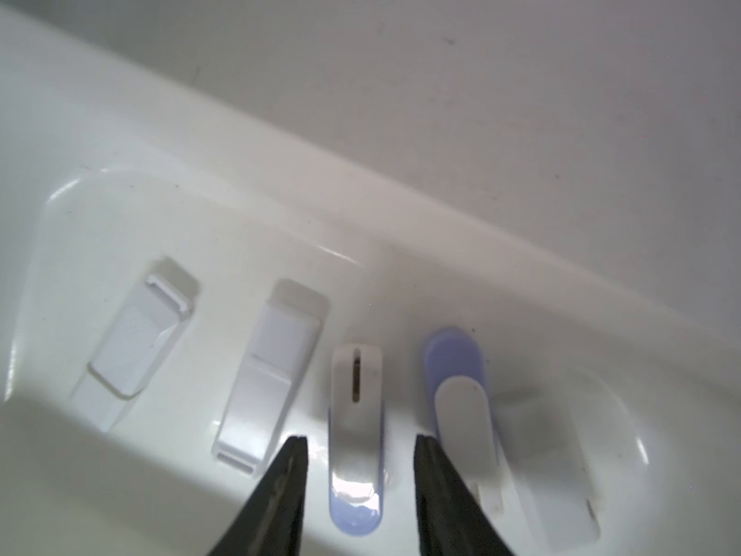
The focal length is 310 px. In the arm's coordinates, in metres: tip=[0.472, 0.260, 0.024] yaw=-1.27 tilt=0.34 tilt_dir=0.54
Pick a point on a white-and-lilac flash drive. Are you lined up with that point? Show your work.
White-and-lilac flash drive: pixel (355, 433)
Where the gripper would land: (353, 442)
Offset right in the picture ≈ 0.000 m
Offset up in the picture ≈ 0.003 m
Picture right, in the arm's axes = (cos(yaw), sin(yaw)) = (cos(-1.27), sin(-1.27)) = (0.296, -0.955)
Picture up, in the arm's axes = (-sin(yaw), cos(yaw)) = (0.955, 0.296)
Move = offset right * picture right + offset up * picture up = 0.000 * (0.296, -0.955) + 0.003 * (0.955, 0.296) = (0.003, 0.001) m
Target = tip + move = (0.472, 0.260) + (0.003, 0.001) = (0.475, 0.261) m
Length of the move = sqrt(0.003^2 + 0.001^2) = 0.003 m
Lined up (within 0.02 m)? 0.003 < 0.02, so yes
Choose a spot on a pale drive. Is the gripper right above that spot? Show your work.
Pale drive: pixel (267, 380)
Where the gripper would land: (353, 442)
Offset right in the picture ≈ -0.031 m
Offset up in the picture ≈ 0.015 m
Picture right, in the arm's axes = (cos(yaw), sin(yaw)) = (cos(-1.27), sin(-1.27)) = (0.296, -0.955)
Picture up, in the arm's axes = (-sin(yaw), cos(yaw)) = (0.955, 0.296)
Move = offset right * picture right + offset up * picture up = -0.031 * (0.296, -0.955) + 0.015 * (0.955, 0.296) = (0.005, 0.034) m
Target = tip + move = (0.472, 0.260) + (0.005, 0.034) = (0.477, 0.294) m
Length of the move = sqrt(0.005^2 + 0.034^2) = 0.034 m
Lined up (within 0.02 m)? 0.034 >= 0.02, so no
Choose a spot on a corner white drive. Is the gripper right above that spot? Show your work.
Corner white drive: pixel (133, 351)
Where the gripper would land: (353, 442)
Offset right in the picture ≈ -0.079 m
Offset up in the picture ≈ 0.023 m
Picture right, in the arm's axes = (cos(yaw), sin(yaw)) = (cos(-1.27), sin(-1.27)) = (0.296, -0.955)
Picture up, in the arm's axes = (-sin(yaw), cos(yaw)) = (0.955, 0.296)
Move = offset right * picture right + offset up * picture up = -0.079 * (0.296, -0.955) + 0.023 * (0.955, 0.296) = (-0.001, 0.082) m
Target = tip + move = (0.472, 0.260) + (-0.001, 0.082) = (0.471, 0.342) m
Length of the move = sqrt((-0.001)^2 + 0.082^2) = 0.082 m
Lined up (within 0.02 m)? 0.082 >= 0.02, so no
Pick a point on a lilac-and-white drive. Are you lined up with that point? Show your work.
Lilac-and-white drive: pixel (461, 400)
Where the gripper would land: (353, 442)
Offset right in the picture ≈ 0.032 m
Offset up in the picture ≈ 0.016 m
Picture right, in the arm's axes = (cos(yaw), sin(yaw)) = (cos(-1.27), sin(-1.27)) = (0.296, -0.955)
Picture up, in the arm's axes = (-sin(yaw), cos(yaw)) = (0.955, 0.296)
Move = offset right * picture right + offset up * picture up = 0.032 * (0.296, -0.955) + 0.016 * (0.955, 0.296) = (0.025, -0.026) m
Target = tip + move = (0.472, 0.260) + (0.025, -0.026) = (0.497, 0.234) m
Length of the move = sqrt(0.025^2 + (-0.026)^2) = 0.036 m
Lined up (within 0.02 m)? 0.036 >= 0.02, so no
